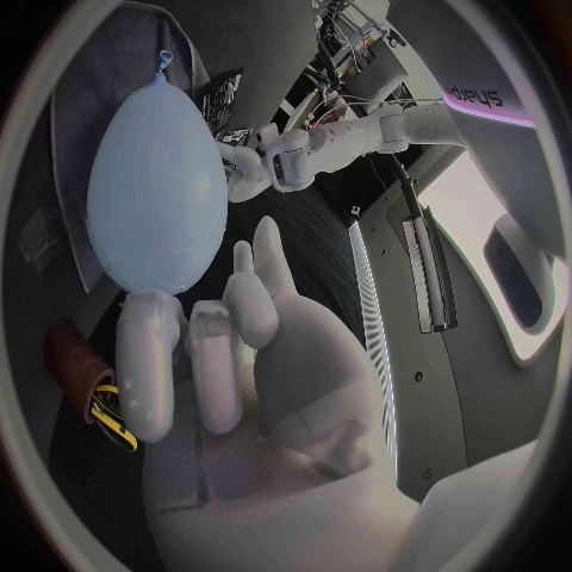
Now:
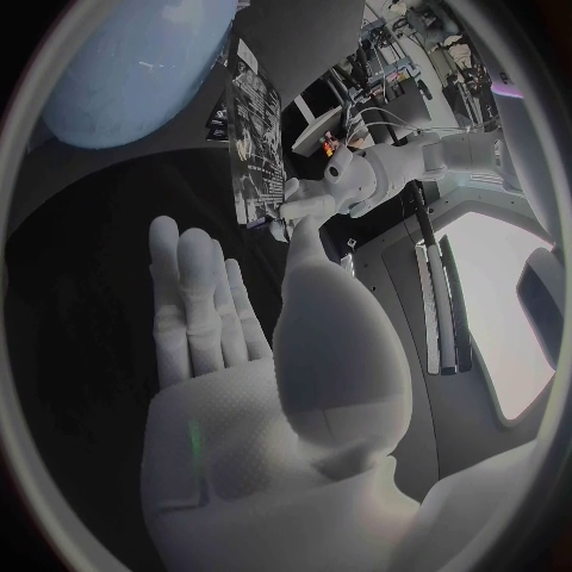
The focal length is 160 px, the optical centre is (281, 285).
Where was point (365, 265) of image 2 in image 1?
[372, 229]
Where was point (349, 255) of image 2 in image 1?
[356, 223]
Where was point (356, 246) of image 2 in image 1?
[361, 212]
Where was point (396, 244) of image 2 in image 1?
[399, 202]
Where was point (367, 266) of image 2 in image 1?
[374, 230]
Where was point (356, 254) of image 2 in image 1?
[362, 220]
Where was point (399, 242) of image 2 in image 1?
[402, 198]
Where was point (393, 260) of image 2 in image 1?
[398, 218]
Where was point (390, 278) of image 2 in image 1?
[397, 237]
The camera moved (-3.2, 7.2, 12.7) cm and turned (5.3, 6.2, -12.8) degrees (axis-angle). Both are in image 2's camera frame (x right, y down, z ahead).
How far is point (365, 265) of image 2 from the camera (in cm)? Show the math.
In image 1: (372, 229)
Lens distortion: too large to triangulate
Depth by eye: about 233.4 cm
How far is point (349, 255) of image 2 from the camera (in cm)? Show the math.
In image 1: (356, 223)
Lens distortion: too large to triangulate
Depth by eye: about 277.8 cm
